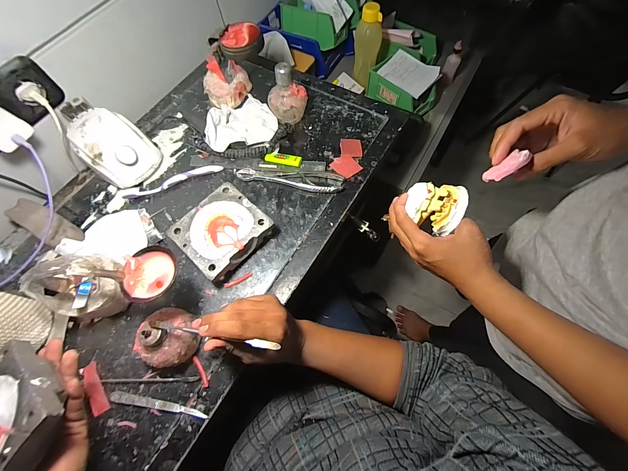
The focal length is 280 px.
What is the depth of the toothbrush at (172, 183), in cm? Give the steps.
Edges: (121, 197), (222, 167)
True size parallel to the image plane ≈ 19.7 cm
Apparent size = √((222 - 121)² + (197 - 167)²) = 105 px
Depth = focal length × true size / apparent size = 280 × 19.7 / 105 = 52.5 cm
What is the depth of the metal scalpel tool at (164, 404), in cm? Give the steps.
Edges: (109, 395), (207, 415)
True size parallel to the image plane ≈ 13.5 cm
Apparent size = √((207 - 109)² + (415 - 395)²) = 100 px
Depth = focal length × true size / apparent size = 280 × 13.5 / 100 = 37.8 cm
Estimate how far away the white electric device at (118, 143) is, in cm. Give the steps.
Edges: (65, 105), (148, 178)
True size parallel to the image plane ≈ 20.4 cm
Apparent size = √((148 - 65)² + (178 - 105)²) = 111 px
Depth = focal length × true size / apparent size = 280 × 20.4 / 111 = 51.5 cm
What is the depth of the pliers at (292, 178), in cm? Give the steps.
Edges: (236, 176), (344, 181)
True size parallel to the image plane ≈ 20.1 cm
Apparent size = √((344 - 236)² + (181 - 176)²) = 108 px
Depth = focal length × true size / apparent size = 280 × 20.1 / 108 = 52.1 cm
